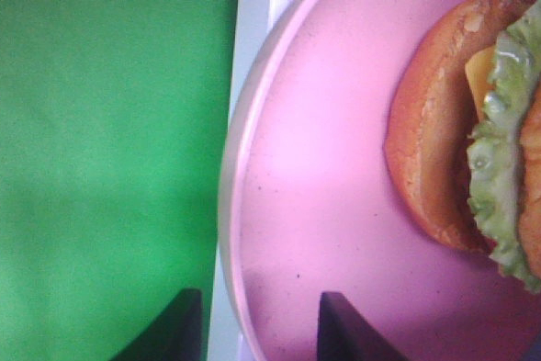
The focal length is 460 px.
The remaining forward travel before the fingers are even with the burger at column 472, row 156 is 5 centimetres.
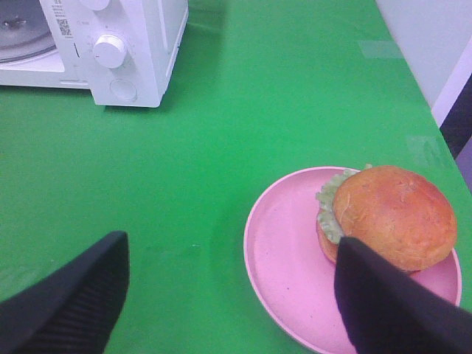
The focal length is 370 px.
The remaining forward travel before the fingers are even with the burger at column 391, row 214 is 17 centimetres.
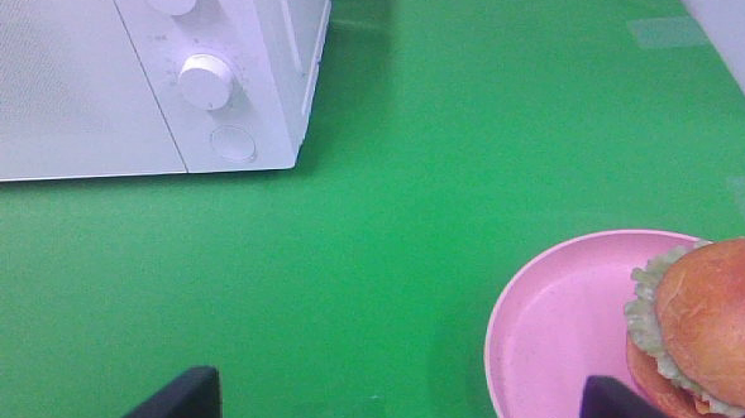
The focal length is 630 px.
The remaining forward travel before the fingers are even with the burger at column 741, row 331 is 16 centimetres.
